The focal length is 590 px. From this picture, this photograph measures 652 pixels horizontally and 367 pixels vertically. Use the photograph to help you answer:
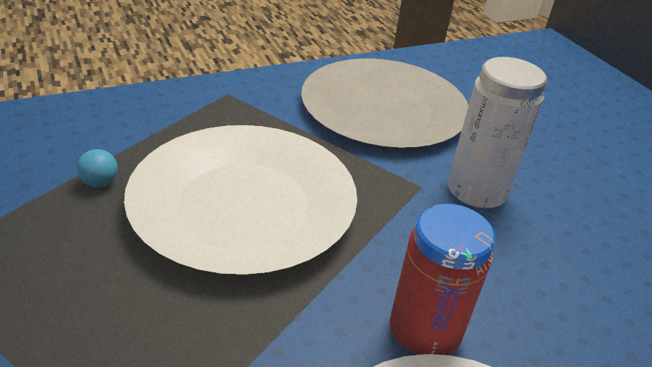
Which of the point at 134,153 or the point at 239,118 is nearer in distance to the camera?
the point at 134,153

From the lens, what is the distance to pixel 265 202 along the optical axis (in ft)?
2.03

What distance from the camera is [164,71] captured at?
219.8 centimetres

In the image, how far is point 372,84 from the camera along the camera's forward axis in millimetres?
837

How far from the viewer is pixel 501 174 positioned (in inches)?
24.13

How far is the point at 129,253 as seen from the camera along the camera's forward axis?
1.812 feet

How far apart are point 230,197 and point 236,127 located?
0.10 metres

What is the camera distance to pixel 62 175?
63.1 cm

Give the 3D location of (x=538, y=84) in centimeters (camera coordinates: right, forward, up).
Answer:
(20.0, 55.7, 9.3)

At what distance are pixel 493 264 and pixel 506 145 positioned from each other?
119 mm

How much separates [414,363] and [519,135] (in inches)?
10.00

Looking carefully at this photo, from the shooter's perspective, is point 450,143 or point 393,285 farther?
point 450,143

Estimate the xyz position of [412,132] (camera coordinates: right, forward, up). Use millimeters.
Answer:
(109, 748, 65)

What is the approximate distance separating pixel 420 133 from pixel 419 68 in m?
0.16

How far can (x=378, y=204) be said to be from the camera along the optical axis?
0.64 m

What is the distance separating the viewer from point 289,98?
2.605 ft
